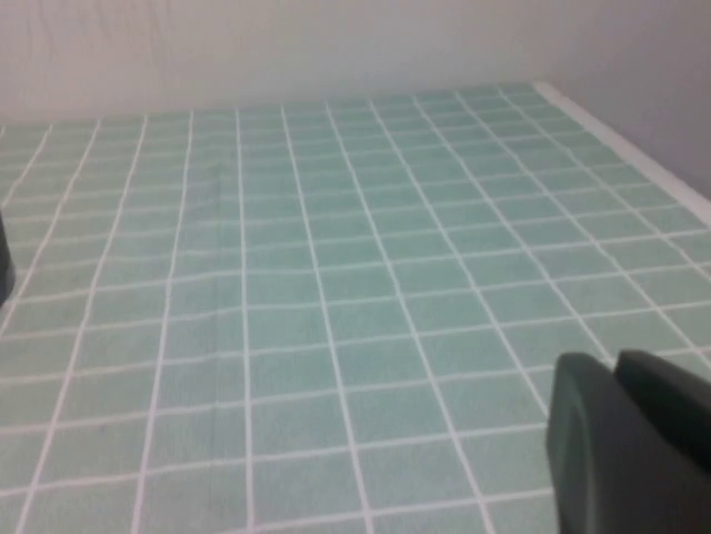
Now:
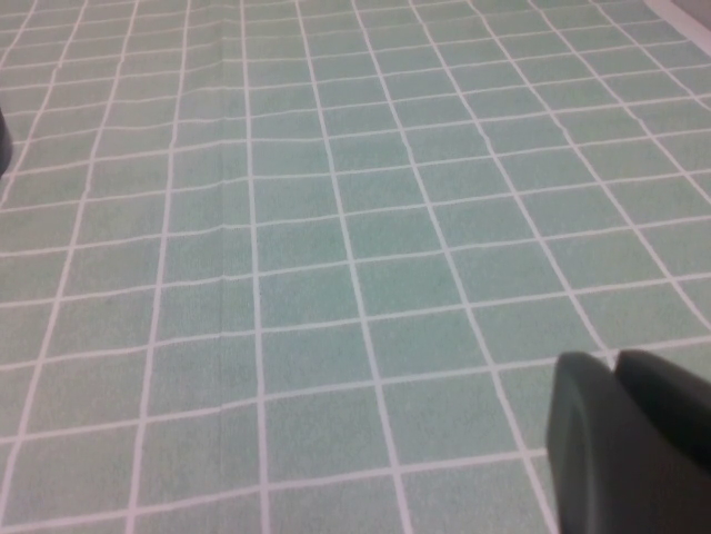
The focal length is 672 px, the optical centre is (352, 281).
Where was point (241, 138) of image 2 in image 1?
[236, 269]
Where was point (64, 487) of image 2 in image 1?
out of view
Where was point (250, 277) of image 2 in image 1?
[243, 404]
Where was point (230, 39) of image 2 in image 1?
[227, 177]
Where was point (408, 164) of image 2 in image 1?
[394, 294]
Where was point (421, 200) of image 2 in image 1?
[408, 330]
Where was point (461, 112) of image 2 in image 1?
[443, 247]
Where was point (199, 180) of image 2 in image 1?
[195, 309]
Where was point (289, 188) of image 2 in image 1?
[281, 317]
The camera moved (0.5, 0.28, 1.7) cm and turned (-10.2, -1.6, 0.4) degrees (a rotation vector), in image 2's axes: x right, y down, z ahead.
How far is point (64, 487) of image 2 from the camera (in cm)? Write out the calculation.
In image 1: out of view, so can't triangulate
Depth by eye ≈ 25.6 cm
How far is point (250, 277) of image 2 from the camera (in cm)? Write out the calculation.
In image 1: (243, 404)
Lens distortion: small
Corrected for the turn = (243, 404) rotated by (10.2, 1.6, -0.4) degrees = (264, 283)
Disparity in x = 264 - 250 = 14 px
Pixels from centre = 264 - 352 = -88 px
Depth = (focal length · move right - pixels from centre · move ahead) / disparity = (672 · 0.5 - (-88) · 1.7) / 14 = (336 - (-149.6)) / 14 = 485.6 / 14 = 34.7 cm
